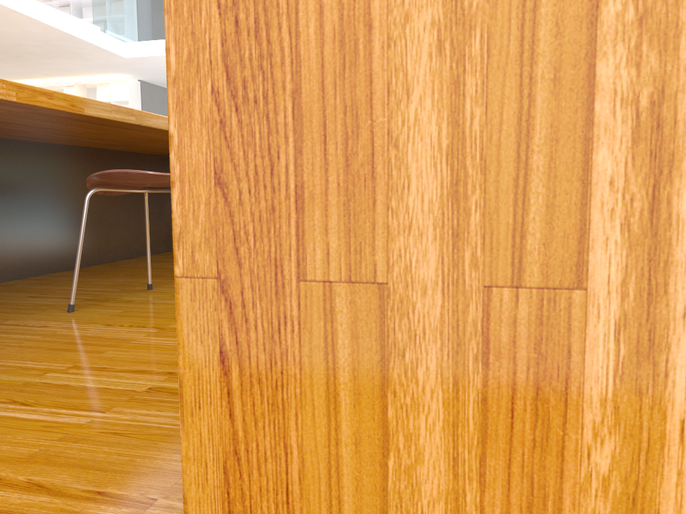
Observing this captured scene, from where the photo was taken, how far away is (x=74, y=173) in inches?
106

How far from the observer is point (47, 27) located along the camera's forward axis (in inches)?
294

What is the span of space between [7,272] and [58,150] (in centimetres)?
58

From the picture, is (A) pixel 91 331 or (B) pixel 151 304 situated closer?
(A) pixel 91 331

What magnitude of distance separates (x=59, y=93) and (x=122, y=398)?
0.96 metres

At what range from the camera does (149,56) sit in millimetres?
8655

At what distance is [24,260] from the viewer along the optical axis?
240cm

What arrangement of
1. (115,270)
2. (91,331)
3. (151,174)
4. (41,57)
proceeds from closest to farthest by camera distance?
(91,331) → (151,174) → (115,270) → (41,57)

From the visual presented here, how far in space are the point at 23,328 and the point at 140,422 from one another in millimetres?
813

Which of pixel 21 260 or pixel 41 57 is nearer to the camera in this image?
pixel 21 260

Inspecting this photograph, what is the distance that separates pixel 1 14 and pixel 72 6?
3.57 metres

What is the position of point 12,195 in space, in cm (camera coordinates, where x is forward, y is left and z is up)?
(234, 130, 24)

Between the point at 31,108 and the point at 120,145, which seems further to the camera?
the point at 120,145

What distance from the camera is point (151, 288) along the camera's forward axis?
210cm

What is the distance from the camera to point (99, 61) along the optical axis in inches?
352

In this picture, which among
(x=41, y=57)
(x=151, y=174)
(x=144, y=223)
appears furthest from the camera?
(x=41, y=57)

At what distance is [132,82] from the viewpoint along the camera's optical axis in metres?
10.2

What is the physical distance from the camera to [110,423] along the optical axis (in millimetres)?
875

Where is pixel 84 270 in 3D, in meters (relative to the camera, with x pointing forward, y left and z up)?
(2.64, 1.15, -0.06)

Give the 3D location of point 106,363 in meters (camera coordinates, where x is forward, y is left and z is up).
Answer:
(1.18, 0.47, -0.21)

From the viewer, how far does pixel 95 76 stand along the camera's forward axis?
1009cm

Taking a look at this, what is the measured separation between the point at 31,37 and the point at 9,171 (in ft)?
22.1

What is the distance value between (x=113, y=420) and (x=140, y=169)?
8.24 ft
